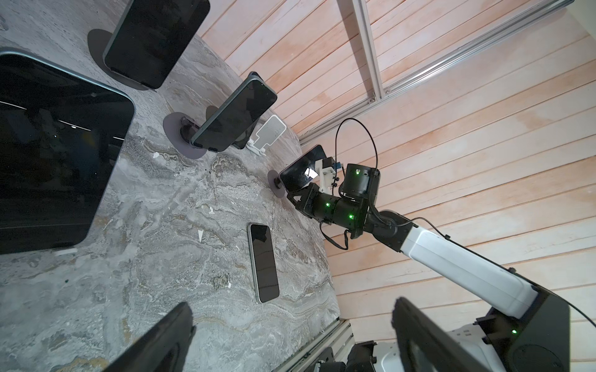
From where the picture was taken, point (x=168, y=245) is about 28.7 centimetres away.
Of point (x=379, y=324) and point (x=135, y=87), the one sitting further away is point (x=379, y=324).
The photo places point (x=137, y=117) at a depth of 31.2 centimetres.
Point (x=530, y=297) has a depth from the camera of 30.8 centimetres.
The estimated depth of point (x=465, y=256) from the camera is 34.8 centimetres.
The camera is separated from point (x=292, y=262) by 55.3 centimetres.
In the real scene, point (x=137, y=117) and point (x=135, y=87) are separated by 5.2 centimetres, point to point.
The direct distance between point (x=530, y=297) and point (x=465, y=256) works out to 8.8 centimetres.
